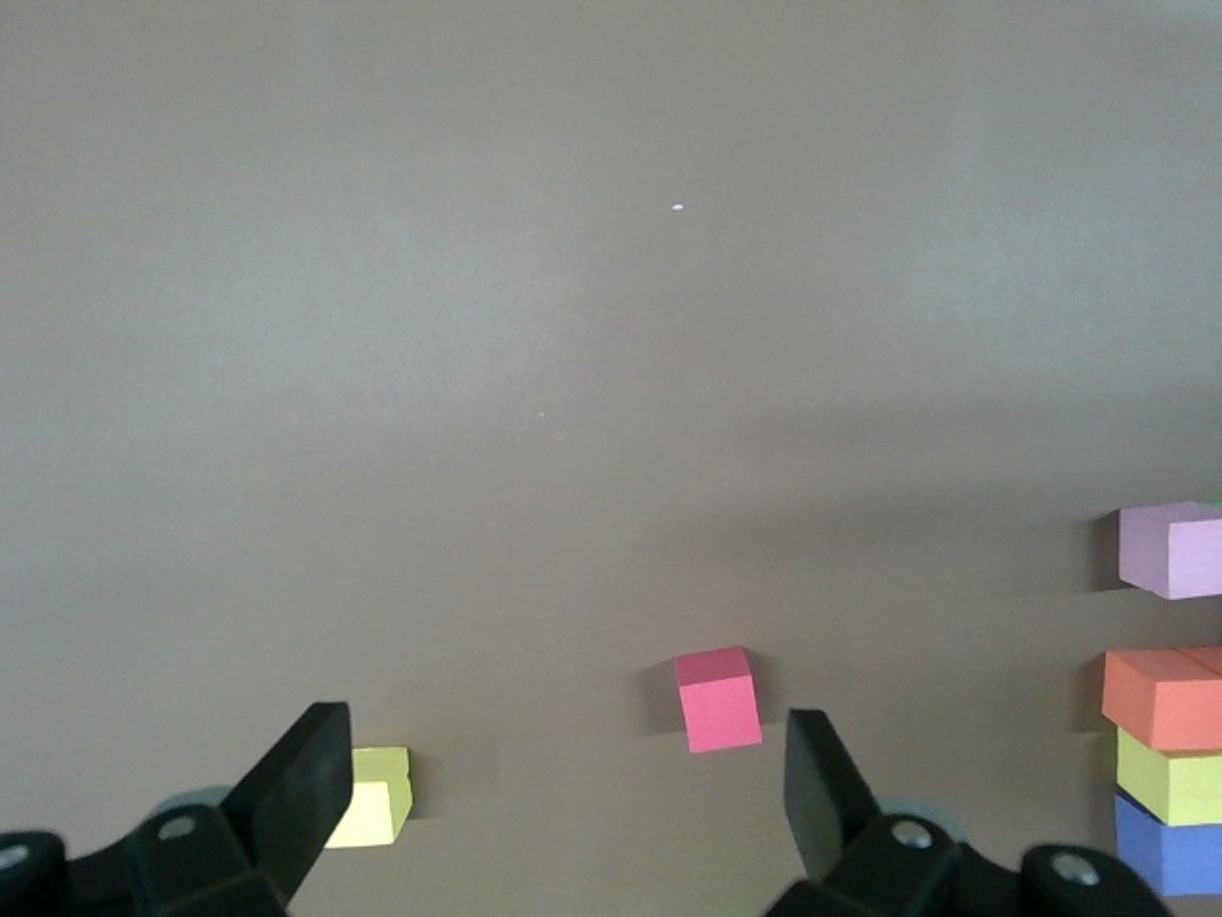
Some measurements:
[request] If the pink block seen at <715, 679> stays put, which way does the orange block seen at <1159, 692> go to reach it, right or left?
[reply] left
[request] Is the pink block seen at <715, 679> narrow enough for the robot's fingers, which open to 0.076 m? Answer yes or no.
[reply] yes
